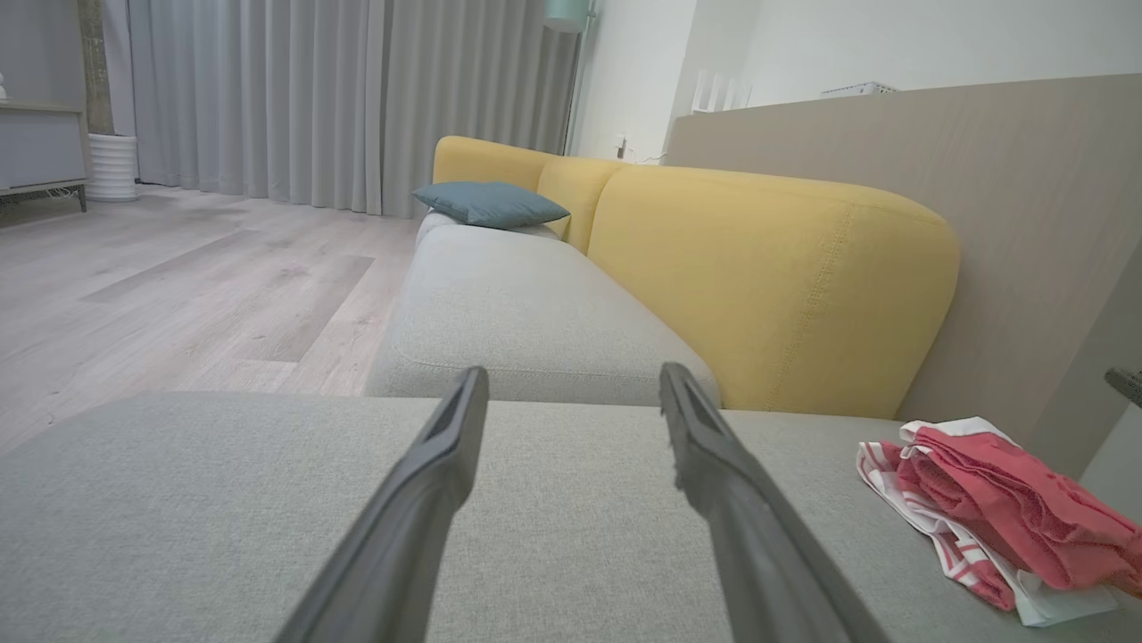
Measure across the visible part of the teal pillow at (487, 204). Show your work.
True size ≈ 56.4 cm
Endpoints: (424, 203), (562, 207)
Apparent size = √((562 − 424)² + (207 − 203)²) = 138 px
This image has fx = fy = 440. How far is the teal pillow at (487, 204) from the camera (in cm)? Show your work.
Distance = focal length × true size ÷ apparent size = 440 × 56.4 ÷ 138 = 179.8 cm
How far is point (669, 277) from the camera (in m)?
1.04
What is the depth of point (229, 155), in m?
3.10
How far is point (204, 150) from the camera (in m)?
3.04
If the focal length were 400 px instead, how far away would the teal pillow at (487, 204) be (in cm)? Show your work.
Distance = focal length × true size ÷ apparent size = 400 × 56.4 ÷ 138 = 163.5 cm
